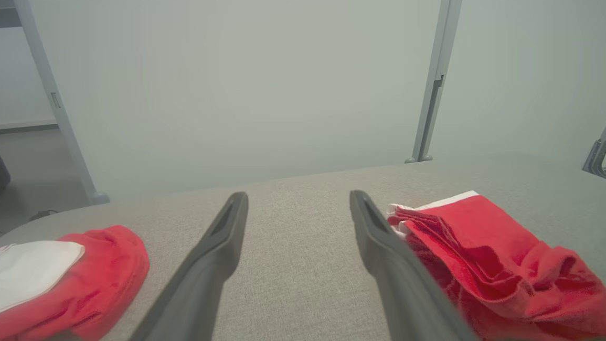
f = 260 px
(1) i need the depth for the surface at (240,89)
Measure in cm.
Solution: That's 65.0 centimeters.
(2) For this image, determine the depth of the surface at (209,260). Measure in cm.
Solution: That's 6.9 centimeters.
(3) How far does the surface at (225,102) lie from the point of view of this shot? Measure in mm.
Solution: Maybe 655 millimeters.
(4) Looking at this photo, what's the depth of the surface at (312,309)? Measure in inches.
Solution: About 8.4 inches from the camera.
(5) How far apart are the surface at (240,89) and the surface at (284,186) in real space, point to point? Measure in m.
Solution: Approximately 0.341 meters.
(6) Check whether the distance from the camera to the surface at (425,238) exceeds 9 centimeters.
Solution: Yep.
